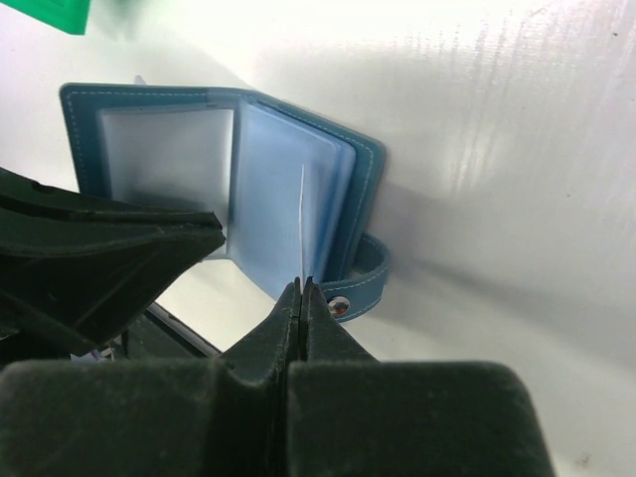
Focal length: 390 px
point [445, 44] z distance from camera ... 12.9 centimetres.
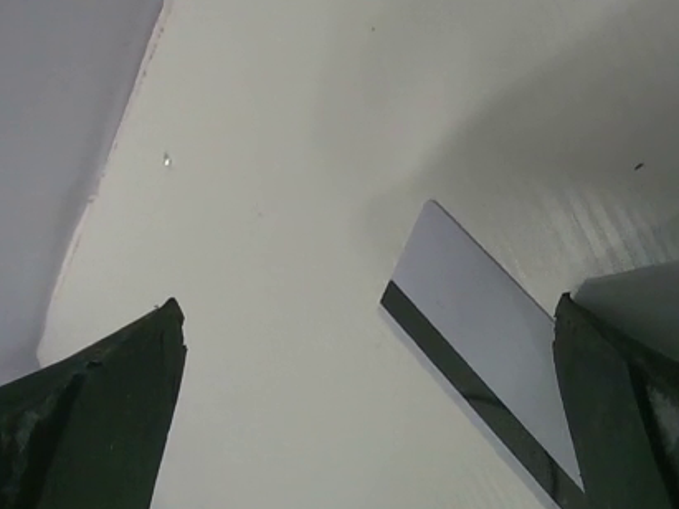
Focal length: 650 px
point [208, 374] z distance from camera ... 36.8 centimetres.
